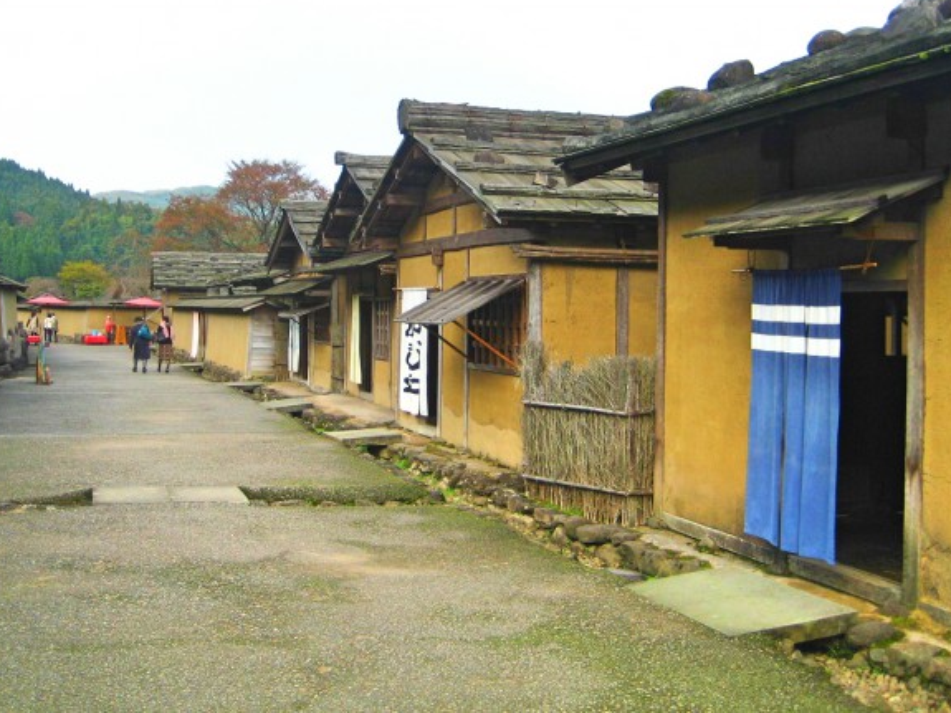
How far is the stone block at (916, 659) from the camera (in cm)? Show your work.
Opposite edges: (890, 644), (944, 654)
Physical size ~ 31.7 cm
Size in pixels = sqrt((944 - 890)**2 + (654 - 644)**2) = 55 px
Focal length ~ 980 px
Depth = focal length * physical size / size in pixels = 980 * 31.7 / 55 = 564.8 cm
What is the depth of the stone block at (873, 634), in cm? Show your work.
Opposite edges: (845, 641), (897, 627)
Physical size ~ 33.2 cm
Size in pixels = sqrt((897 - 845)**2 + (641 - 627)**2) = 54 px
Depth = focal length * physical size / size in pixels = 980 * 33.2 / 54 = 602.5 cm
